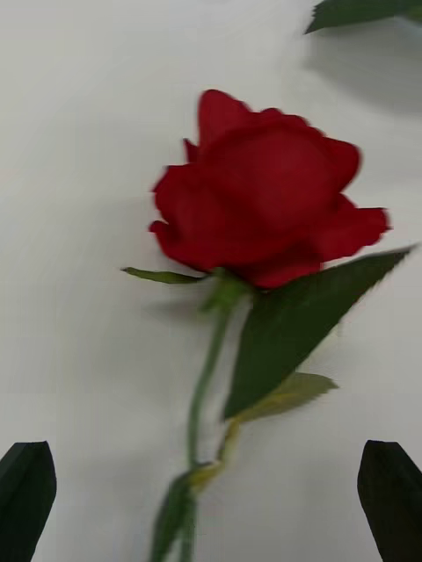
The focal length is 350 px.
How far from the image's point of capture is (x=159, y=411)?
0.162 meters

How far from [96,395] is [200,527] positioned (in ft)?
0.256

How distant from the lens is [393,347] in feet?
0.635

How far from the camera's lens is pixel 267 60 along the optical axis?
203 millimetres

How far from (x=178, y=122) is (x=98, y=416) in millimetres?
154

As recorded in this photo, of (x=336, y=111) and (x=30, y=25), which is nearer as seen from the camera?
(x=30, y=25)

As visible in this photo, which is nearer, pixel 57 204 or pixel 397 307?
pixel 57 204

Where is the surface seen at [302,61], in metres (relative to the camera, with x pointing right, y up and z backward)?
(0.057, 0.135, -0.208)

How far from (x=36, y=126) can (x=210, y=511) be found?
0.670 ft

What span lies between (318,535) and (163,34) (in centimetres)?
27.8

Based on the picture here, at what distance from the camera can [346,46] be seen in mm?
217

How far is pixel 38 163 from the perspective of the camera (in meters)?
0.166

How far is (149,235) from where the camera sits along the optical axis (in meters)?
0.173

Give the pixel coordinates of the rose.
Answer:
(268, 189)

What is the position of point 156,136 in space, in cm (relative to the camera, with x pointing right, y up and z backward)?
(-2.8, 7.6, -18.1)

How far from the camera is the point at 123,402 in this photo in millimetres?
159

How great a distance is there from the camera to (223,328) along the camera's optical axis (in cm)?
17.3

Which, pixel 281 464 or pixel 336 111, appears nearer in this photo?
pixel 281 464
